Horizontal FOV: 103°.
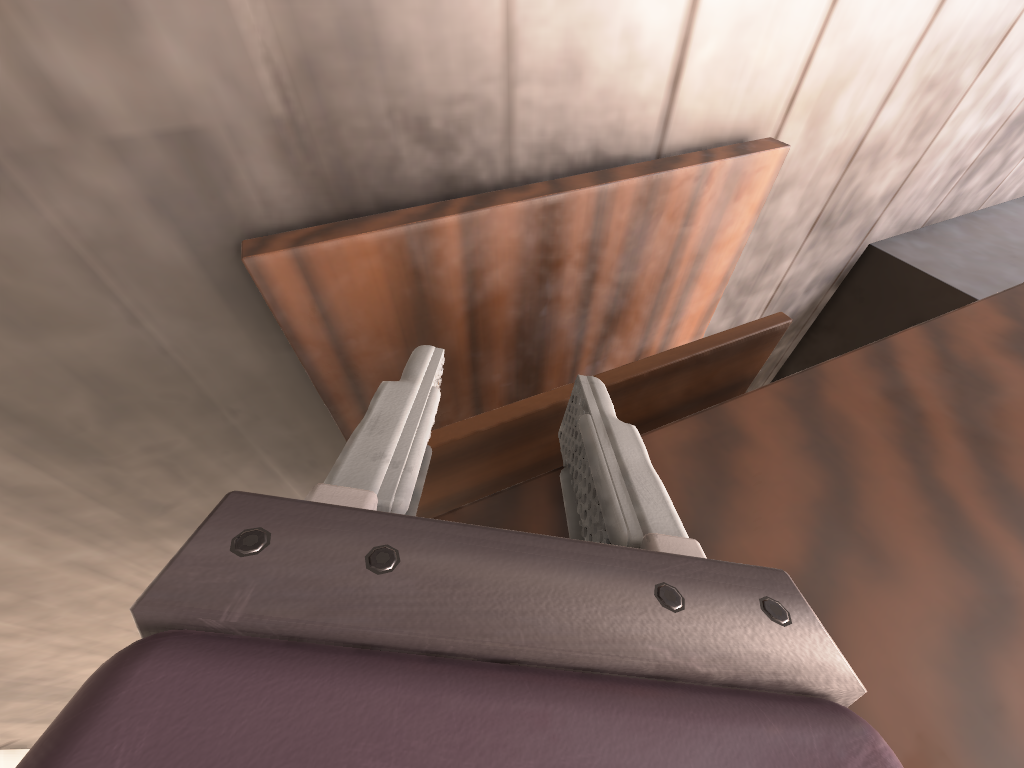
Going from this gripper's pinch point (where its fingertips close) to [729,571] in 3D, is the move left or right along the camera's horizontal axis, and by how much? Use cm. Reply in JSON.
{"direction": "right", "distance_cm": 4.0}

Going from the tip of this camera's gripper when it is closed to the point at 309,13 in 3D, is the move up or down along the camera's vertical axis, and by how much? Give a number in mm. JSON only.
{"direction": "up", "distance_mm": 197}

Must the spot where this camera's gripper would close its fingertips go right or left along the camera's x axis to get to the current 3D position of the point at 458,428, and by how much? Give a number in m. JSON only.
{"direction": "left", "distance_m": 0.028}

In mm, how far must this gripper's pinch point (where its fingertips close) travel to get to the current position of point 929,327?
214

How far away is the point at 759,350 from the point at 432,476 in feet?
0.846

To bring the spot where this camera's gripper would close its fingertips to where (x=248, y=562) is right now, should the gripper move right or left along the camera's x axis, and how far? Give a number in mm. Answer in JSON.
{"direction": "left", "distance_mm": 32}

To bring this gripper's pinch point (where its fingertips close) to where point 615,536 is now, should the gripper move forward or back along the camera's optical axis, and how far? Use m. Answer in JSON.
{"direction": "back", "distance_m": 0.067}

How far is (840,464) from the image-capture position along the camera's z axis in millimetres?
149

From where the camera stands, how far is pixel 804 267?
58.1cm

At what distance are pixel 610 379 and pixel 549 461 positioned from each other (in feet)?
0.261

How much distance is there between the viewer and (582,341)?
43.4cm

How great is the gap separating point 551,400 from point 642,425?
0.108m

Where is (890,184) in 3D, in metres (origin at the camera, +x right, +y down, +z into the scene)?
(0.490, -0.258, 0.523)

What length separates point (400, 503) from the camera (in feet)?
0.265

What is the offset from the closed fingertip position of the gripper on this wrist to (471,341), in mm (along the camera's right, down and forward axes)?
(-34, -42, 216)

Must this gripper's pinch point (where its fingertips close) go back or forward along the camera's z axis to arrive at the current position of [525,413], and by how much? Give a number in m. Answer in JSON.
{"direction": "forward", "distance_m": 0.088}

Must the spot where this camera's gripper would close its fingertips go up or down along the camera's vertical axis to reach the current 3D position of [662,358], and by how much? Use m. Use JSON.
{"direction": "up", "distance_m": 0.021}

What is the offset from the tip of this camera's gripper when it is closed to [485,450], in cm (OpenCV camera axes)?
(-1.4, 3.8, 9.7)

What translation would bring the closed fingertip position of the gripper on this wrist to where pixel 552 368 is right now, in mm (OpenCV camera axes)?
(48, -21, 293)

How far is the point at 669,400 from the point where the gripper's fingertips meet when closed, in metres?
0.195
